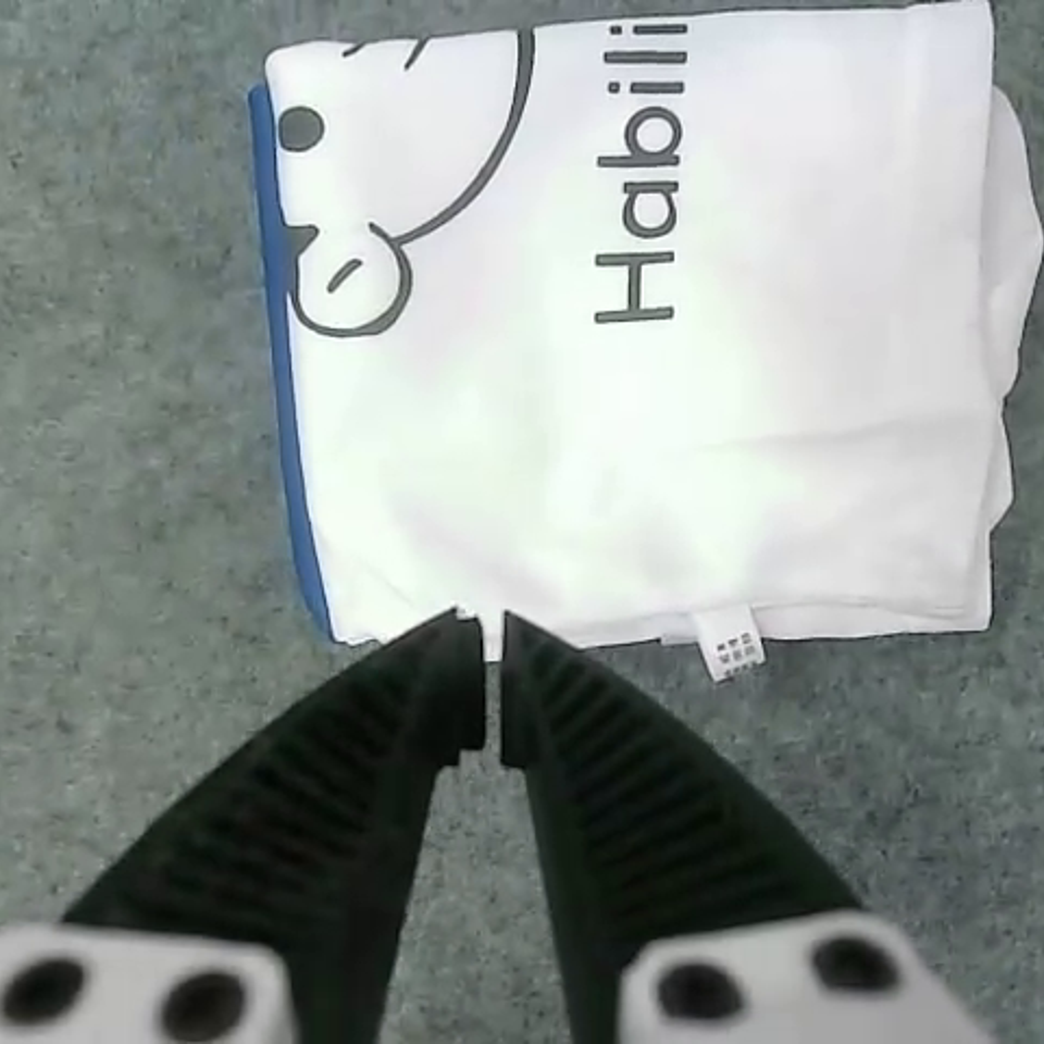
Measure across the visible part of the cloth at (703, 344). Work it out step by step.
Physical size ≈ 17.7 cm
Edges: (278, 377), (1024, 320)
Size in pixels = sqrt((1024 - 278)^2 + (377 - 320)^2) = 748 px
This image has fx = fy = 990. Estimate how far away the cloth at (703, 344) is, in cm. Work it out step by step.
Depth = focal length * physical size / size in pixels = 990 * 17.7 / 748 = 23.4 cm
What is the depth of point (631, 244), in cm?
22.9
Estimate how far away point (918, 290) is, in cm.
22.9
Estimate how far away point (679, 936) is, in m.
0.08
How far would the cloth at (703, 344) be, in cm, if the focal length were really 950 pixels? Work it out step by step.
Depth = focal length * physical size / size in pixels = 950 * 17.7 / 748 = 22.5 cm
